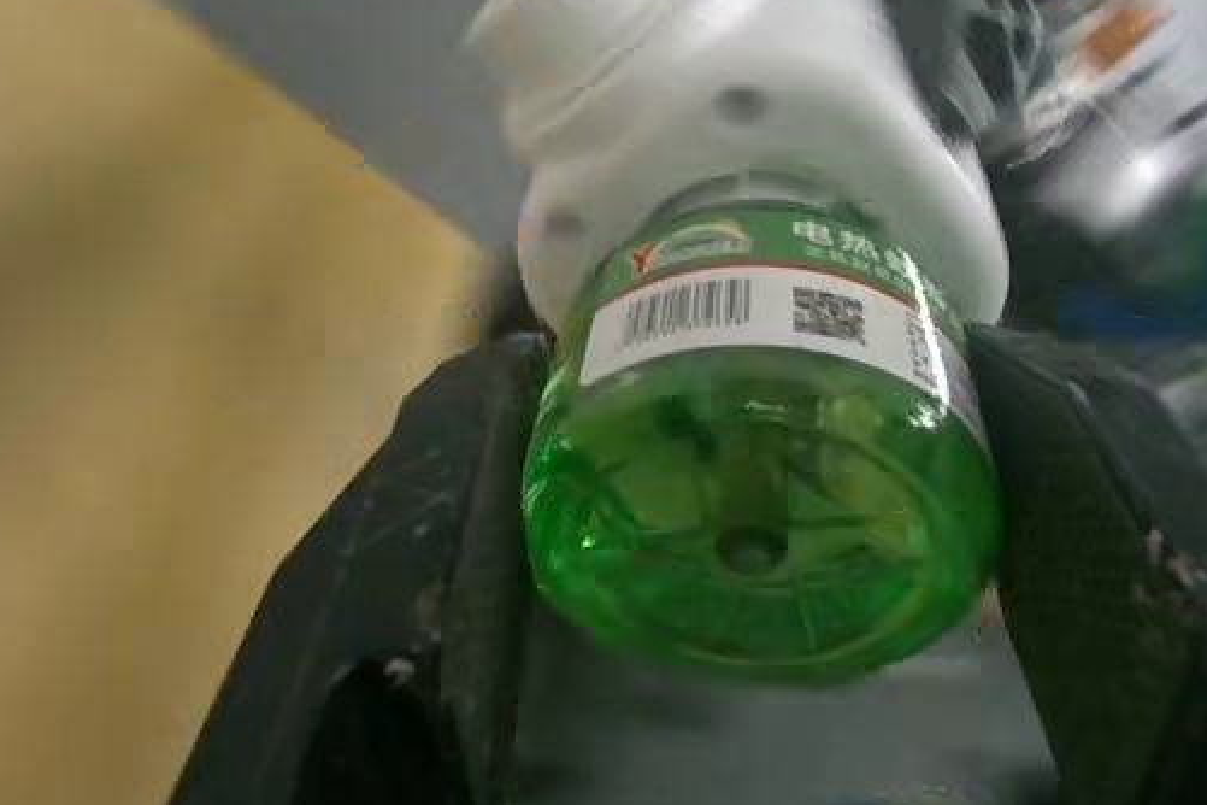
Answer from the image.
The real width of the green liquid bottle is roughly 1.4 inches.
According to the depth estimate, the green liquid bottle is 3.0 inches from the camera.
